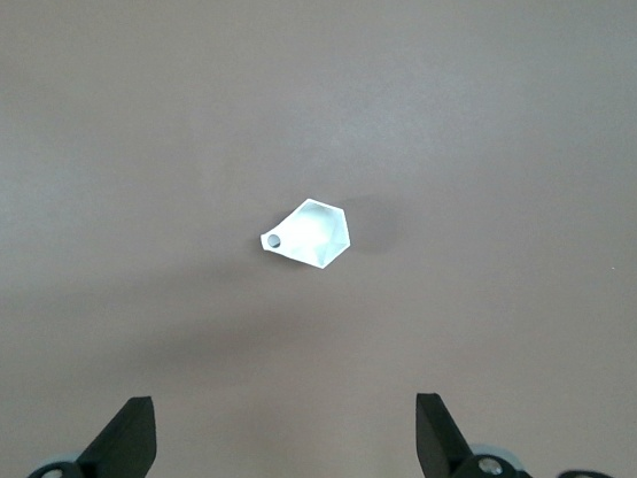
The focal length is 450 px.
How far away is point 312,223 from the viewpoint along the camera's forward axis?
637 mm

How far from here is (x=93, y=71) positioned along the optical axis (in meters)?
0.618

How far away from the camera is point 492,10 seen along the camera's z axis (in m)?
0.602

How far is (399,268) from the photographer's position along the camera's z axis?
0.651 metres

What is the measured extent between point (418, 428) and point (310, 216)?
48.4 cm

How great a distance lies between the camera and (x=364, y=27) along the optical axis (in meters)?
0.606

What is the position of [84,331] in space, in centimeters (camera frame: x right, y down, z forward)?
(-35.6, 14.0, 66.7)

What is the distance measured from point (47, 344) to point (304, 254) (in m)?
0.420

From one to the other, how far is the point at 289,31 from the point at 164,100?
0.654ft

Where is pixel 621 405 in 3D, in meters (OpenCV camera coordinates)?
(0.462, 0.253, 0.674)

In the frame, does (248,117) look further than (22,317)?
No

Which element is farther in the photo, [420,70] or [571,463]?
[571,463]

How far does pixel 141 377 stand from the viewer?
67.6 cm

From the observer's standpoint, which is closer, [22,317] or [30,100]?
[30,100]

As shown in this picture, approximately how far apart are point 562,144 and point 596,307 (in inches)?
9.67

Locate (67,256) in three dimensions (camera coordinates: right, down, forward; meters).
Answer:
(-0.373, 0.026, 0.652)

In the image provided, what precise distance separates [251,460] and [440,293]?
1.287ft

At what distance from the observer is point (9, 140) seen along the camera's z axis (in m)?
0.630

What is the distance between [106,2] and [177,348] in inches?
19.76

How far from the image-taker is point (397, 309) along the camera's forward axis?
659 millimetres

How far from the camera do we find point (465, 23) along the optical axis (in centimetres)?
60.4
